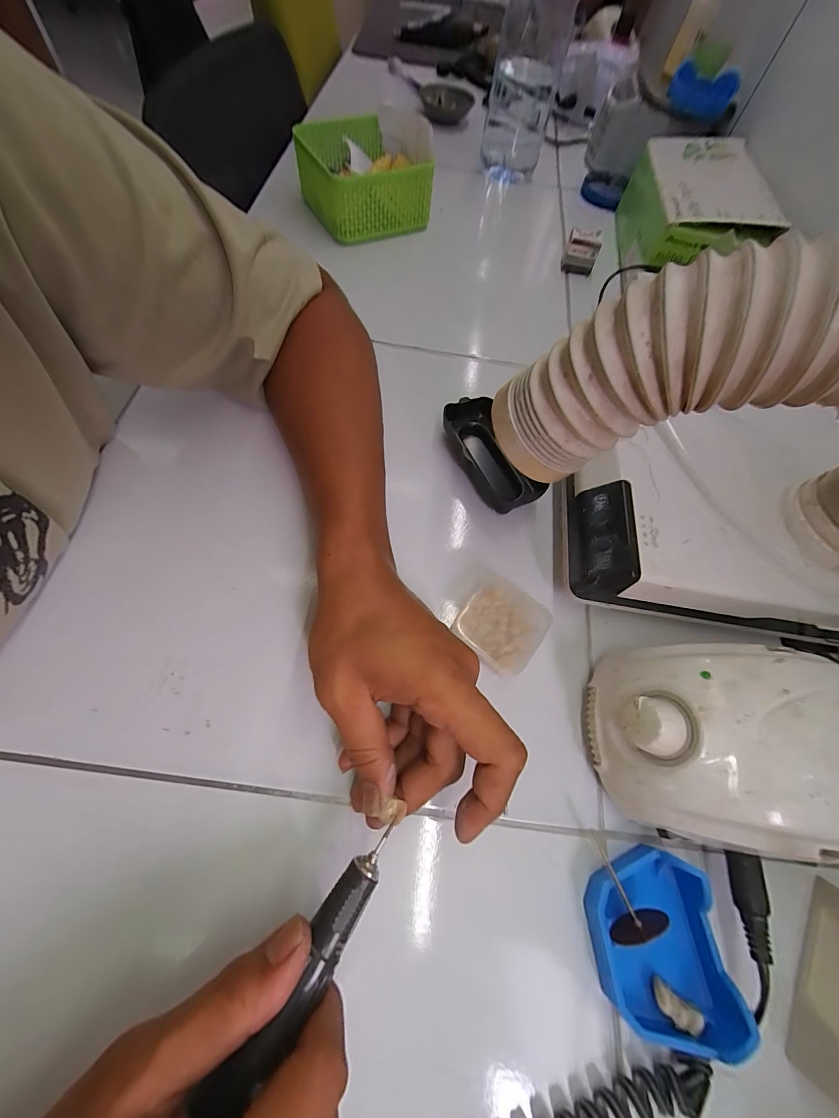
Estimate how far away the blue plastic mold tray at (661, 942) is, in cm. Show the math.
Edge pixels: (635, 846), (708, 1061)
Physical span ≈ 12.0 cm
Span in pixels = √((708 − 635)² + (1061 − 846)²) = 227 px
Focal length ≈ 390 px
Distance from the camera = focal length × physical span / span in pixels = 390 × 12.0 / 227 = 20.6 cm
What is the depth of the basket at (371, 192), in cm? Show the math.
Edge pixels: (298, 175), (434, 175)
Physical span ≈ 16.8 cm
Span in pixels = 434 − 298 = 136 px
Distance from the camera = focal length × physical span / span in pixels = 390 × 16.8 / 136 = 48.2 cm
